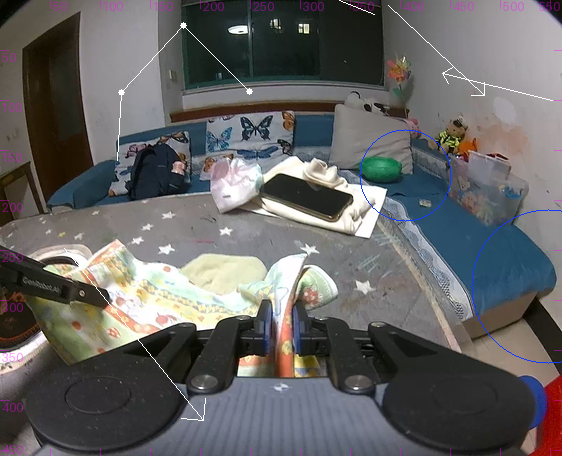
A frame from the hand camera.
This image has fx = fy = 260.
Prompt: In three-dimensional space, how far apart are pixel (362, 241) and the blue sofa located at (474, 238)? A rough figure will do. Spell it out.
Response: eighty-eight centimetres

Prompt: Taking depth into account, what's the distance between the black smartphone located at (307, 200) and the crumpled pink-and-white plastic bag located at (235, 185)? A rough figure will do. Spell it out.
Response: thirteen centimetres

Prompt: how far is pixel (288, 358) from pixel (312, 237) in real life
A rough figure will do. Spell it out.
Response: twenty-nine centimetres

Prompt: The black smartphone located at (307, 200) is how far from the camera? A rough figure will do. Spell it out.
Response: forty-four centimetres

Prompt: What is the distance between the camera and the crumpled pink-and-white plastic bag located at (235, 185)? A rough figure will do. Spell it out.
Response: forty-four centimetres

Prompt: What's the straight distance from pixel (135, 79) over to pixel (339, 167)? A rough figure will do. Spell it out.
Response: one hundred seventy-four centimetres

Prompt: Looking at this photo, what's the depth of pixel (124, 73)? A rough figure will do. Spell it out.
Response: one hundred forty-eight centimetres

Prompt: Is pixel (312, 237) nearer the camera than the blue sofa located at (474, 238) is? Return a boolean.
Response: true

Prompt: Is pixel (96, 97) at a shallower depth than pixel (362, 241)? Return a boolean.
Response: false

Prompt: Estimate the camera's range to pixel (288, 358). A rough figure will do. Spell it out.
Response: ten centimetres

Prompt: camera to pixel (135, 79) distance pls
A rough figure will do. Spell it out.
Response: one hundred fifty-three centimetres

